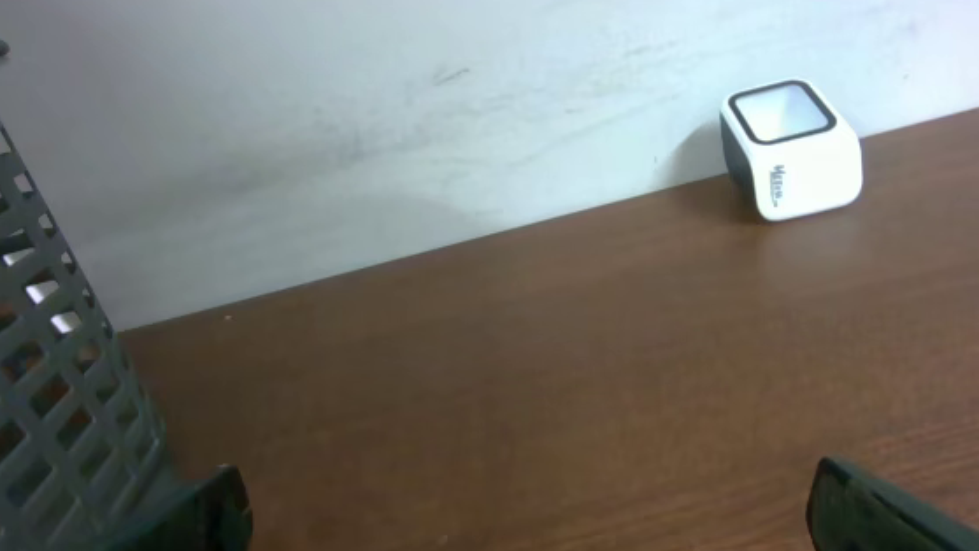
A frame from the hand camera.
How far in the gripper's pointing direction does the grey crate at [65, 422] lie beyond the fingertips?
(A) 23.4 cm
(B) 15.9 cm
B
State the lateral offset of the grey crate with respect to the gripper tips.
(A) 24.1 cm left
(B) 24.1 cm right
A
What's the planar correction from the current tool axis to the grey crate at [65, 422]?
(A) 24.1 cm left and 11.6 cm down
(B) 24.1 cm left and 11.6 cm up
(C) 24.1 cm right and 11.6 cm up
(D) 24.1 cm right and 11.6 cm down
A
